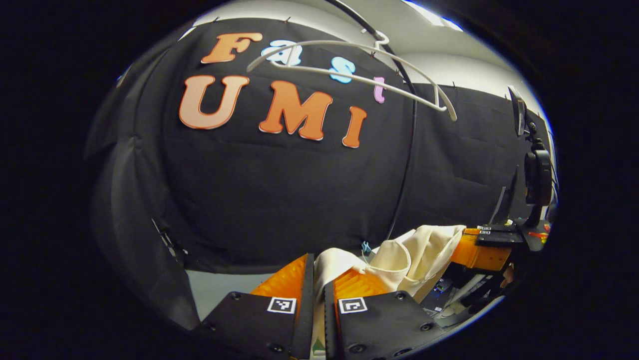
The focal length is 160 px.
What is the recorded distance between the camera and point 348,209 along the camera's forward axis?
107.4 centimetres

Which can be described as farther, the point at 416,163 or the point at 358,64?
the point at 416,163

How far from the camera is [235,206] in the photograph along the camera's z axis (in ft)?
2.398

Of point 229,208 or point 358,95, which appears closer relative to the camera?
point 229,208

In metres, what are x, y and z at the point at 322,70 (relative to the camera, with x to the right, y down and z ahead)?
(0.004, -0.180, 0.177)

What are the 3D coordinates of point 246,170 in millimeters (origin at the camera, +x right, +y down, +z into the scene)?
(-347, -64, 706)

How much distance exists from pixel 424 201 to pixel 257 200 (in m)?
1.223

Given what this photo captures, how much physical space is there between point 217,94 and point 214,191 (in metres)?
0.535

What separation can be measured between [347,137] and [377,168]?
0.373 m

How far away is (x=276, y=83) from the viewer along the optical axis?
2.101 ft

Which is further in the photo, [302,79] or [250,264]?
[250,264]

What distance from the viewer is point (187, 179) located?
0.587m

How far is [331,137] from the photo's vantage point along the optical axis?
86.6cm

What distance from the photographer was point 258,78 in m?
0.584

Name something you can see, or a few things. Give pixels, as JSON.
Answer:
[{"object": "cream shirt", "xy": [399, 258]}]

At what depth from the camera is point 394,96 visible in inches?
40.87

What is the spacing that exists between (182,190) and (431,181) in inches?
65.45

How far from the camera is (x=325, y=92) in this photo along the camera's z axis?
2.509 feet
